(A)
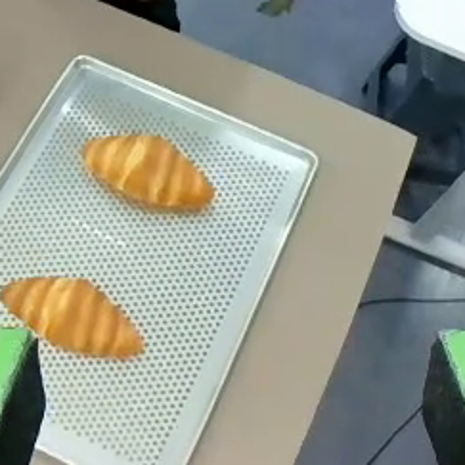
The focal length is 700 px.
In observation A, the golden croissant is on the left.
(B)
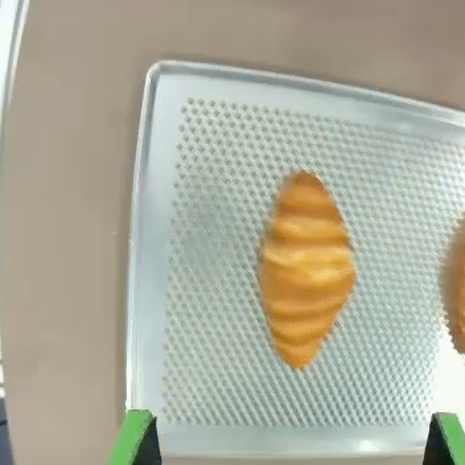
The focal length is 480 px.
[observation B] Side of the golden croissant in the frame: right.
